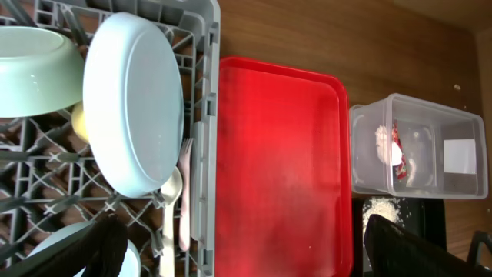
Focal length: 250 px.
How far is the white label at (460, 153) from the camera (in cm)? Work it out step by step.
Real size ≈ 7.6 cm
Edge pixels: (460, 139), (460, 172)
Size in the image = 172 - 139 = 33 px
Depth = focal length · real size / size in the image = 250 · 7.6 / 33 = 57.6 cm
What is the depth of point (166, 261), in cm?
31.9
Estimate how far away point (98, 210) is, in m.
0.325
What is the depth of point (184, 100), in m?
0.387
